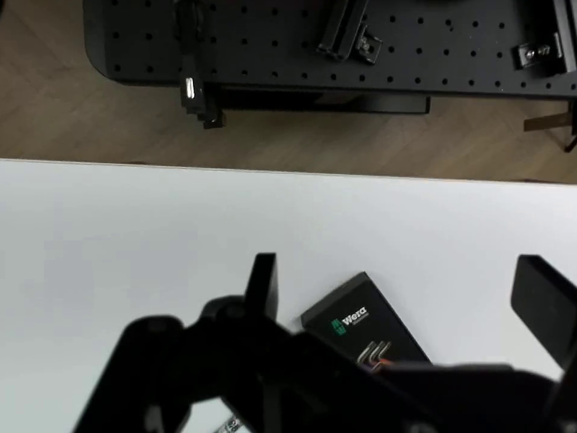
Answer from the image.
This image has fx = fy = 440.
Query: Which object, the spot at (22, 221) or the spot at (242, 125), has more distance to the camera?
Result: the spot at (242, 125)
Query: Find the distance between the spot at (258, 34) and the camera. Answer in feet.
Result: 1.5 ft
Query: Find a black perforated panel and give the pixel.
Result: (289, 55)
